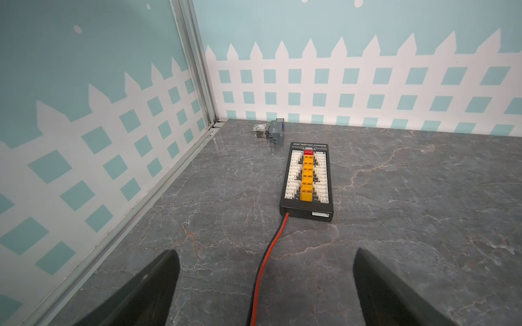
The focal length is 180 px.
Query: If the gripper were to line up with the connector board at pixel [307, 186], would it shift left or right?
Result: right
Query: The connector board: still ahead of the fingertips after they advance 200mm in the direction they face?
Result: no
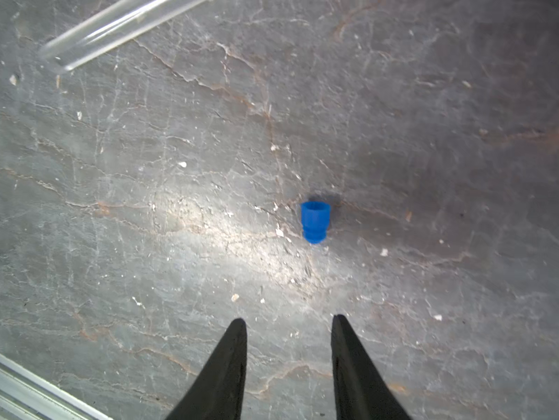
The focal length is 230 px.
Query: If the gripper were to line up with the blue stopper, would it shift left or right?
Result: right
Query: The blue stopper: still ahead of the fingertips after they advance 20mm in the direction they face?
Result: yes
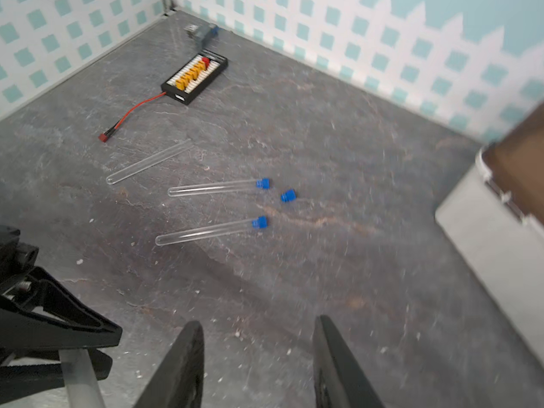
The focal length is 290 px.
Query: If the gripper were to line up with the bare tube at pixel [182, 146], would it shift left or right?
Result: left
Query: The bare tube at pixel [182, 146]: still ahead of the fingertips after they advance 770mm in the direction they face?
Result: no
